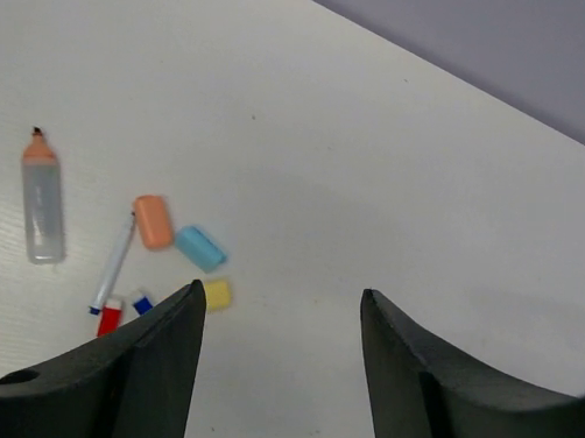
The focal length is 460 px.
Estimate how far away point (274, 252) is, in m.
0.422
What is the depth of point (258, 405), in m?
0.401
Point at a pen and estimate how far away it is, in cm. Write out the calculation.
Pixel: (118, 254)
Edges: (94, 315), (133, 212)
Apparent span = √((133 − 94)² + (315 − 212)²) = 110 px
True span ≈ 8.6 cm
Depth = focal length × true span / apparent span = 460 × 8.6 / 110 = 36.0 cm
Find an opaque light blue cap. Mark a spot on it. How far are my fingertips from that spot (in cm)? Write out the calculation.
Where the fingertips would meet: at (283, 297), depth ≈ 14.9 cm
Opaque light blue cap: at (192, 242), depth ≈ 37.4 cm
Ahead = object depth − fingertip depth = 37.4 − 14.9 = 22.5 cm
Right of the fingertips ≈ -8.3 cm
Down from the fingertips ≈ -1.8 cm
Total distance = √(ahead² + right² + down²) = √(22.5² + (-8.3)² + (-1.8)²) = 24.0 cm
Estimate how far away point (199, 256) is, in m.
0.378
